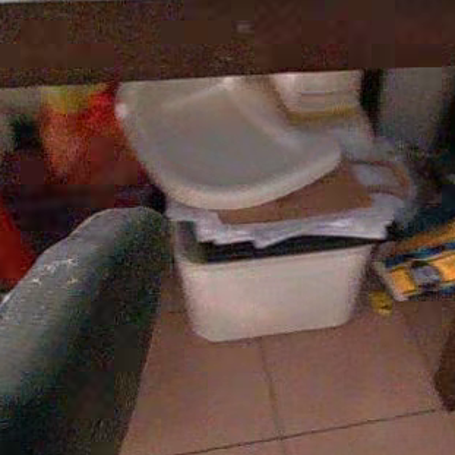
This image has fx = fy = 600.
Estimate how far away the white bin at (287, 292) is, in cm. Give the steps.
Actual size ≈ 32.0 cm
Opposite edges: (180, 280), (356, 300)
Size in the image = √((356 - 180)² + (300 - 280)²) = 177 px
Distance = focal length × actual size / size in the image = 600 × 32.0 / 177 = 108.5 cm
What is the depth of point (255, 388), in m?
1.01
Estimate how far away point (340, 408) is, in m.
0.98
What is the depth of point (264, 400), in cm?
99.1
